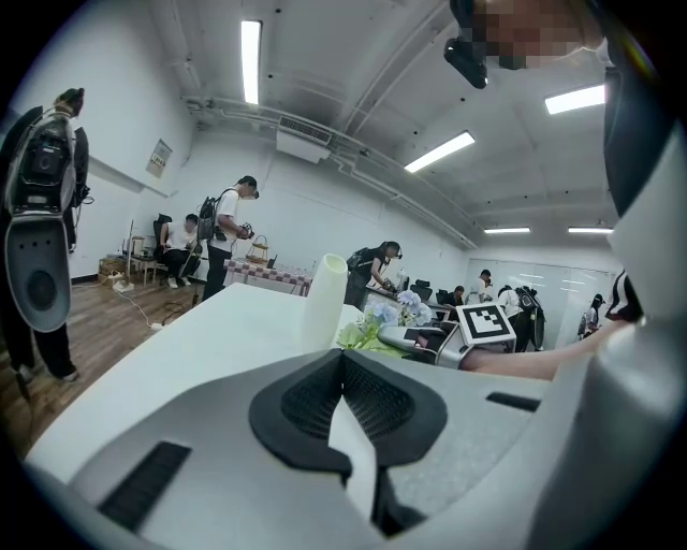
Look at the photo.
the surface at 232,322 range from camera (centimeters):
35
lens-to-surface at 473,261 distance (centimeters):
468
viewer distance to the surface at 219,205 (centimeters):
138
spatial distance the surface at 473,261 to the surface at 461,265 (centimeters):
48
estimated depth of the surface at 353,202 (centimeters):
344
